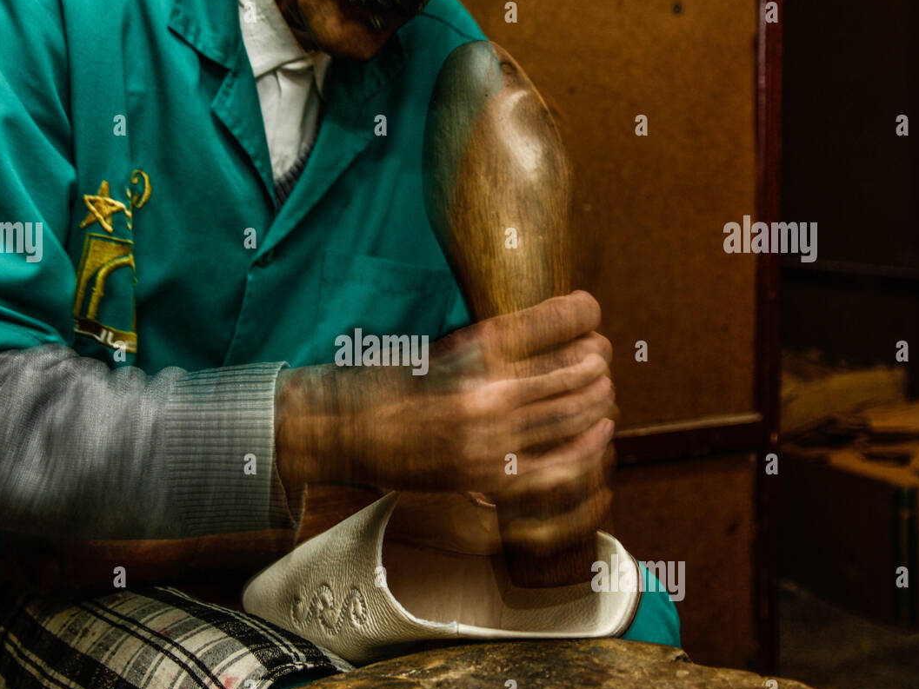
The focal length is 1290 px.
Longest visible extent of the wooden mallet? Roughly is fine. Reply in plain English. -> It's 11in long.
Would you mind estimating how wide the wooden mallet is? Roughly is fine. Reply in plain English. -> I'd estimate 3in.
